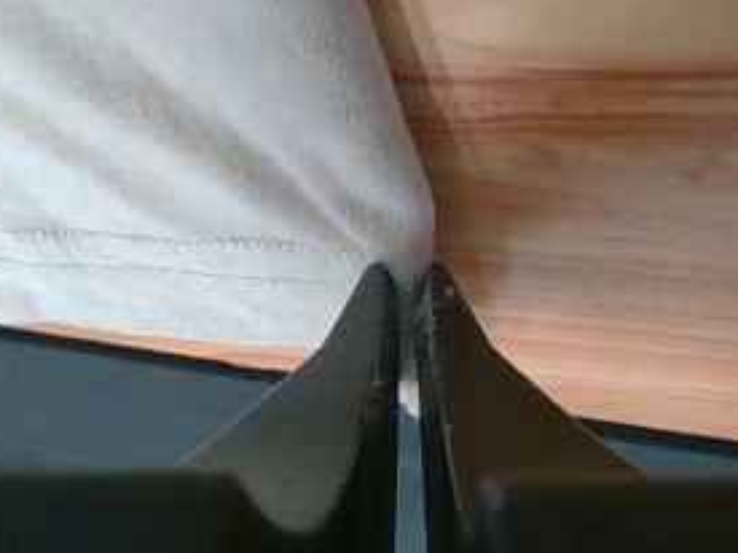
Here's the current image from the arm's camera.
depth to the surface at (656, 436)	0.166 m
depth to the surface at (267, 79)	0.135 m
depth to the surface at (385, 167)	0.138 m
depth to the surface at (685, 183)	0.126 m
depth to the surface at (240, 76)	0.137 m
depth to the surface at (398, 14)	0.125 m
